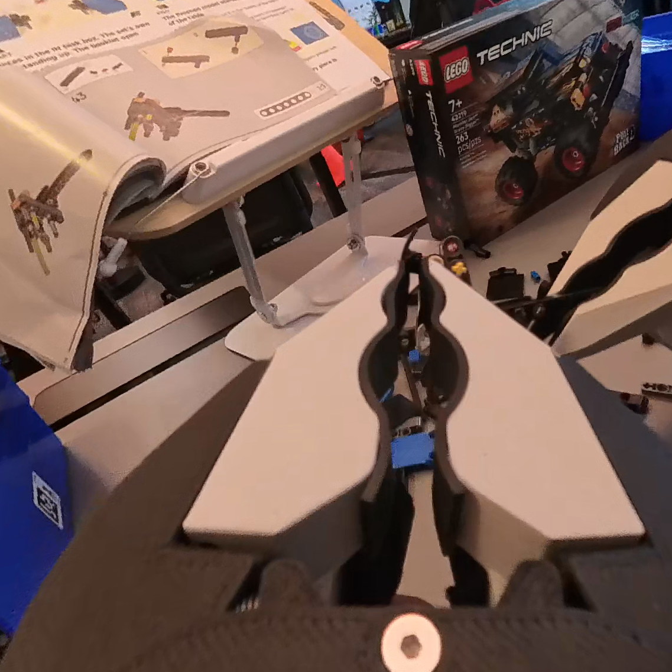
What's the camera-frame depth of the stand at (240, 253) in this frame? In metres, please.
Approximately 0.436 metres.
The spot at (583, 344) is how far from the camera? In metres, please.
0.175 metres.
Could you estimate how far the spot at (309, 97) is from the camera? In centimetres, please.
Approximately 40.9 centimetres.
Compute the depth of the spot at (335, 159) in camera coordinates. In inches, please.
It's 132.8 inches away.
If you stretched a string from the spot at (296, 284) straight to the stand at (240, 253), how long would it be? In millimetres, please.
Straight line: 139 millimetres.
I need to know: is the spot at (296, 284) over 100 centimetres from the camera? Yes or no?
no
